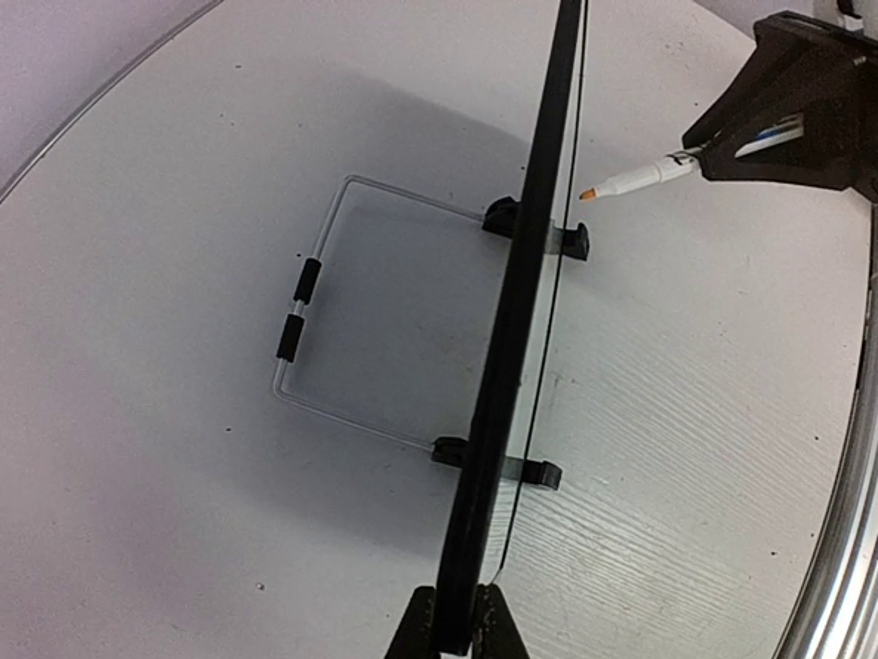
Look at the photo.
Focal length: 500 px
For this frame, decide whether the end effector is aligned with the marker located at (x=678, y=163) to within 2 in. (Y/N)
N
